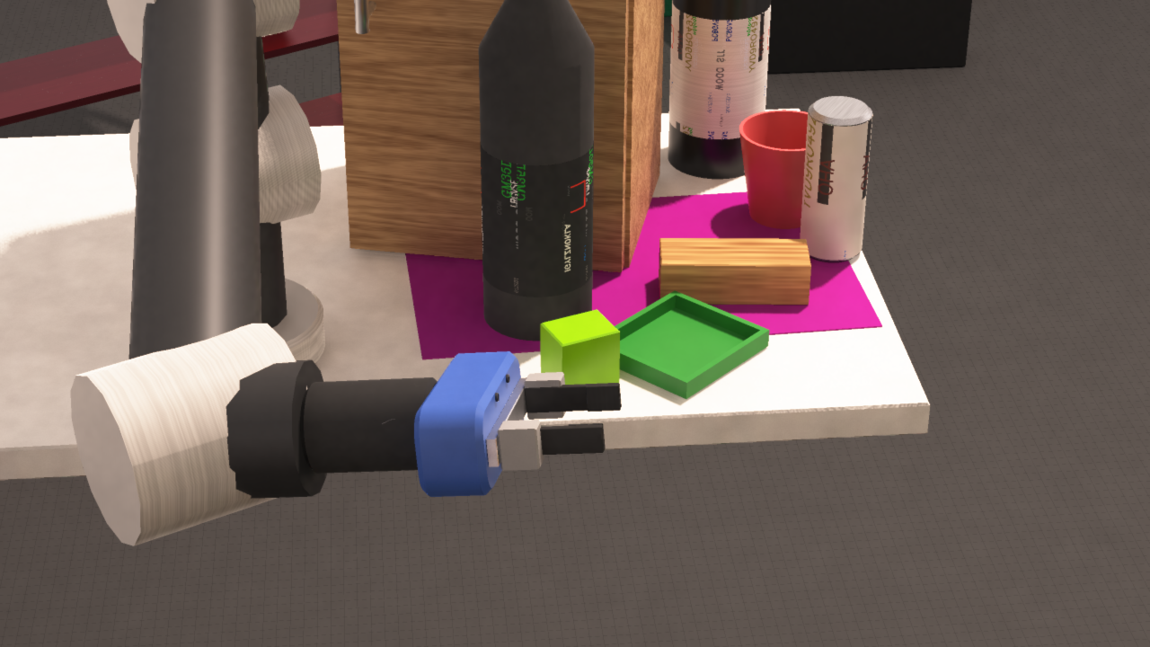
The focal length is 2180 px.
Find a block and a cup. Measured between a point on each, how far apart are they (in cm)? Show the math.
Block: at (736, 270), depth ≈ 176.6 cm
Cup: at (774, 166), depth ≈ 185.9 cm
Offset across the image ≈ 9.9 cm
Depth offset = 185.9 − 176.6 = 9.3 cm
Straight-line distance = √(offset across the image² + depth offset²) = √(9.9² + 9.3²) = 13.6 cm
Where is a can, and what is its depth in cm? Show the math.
Position in the image: (835, 178)
Edge pixels: (829, 261), (841, 96)
Apparent size = √((841 − 829)² + (261 − 96)²) = 165 px
Actual size ≈ 14.0 cm
Depth = focal length × actual size / apparent size = 2180 × 14.0 / 165 = 185.0 cm
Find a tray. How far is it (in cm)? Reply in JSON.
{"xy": [685, 343], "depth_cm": 172.3}
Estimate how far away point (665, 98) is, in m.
3.65
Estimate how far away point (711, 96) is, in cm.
194.4
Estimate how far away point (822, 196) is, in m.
1.81
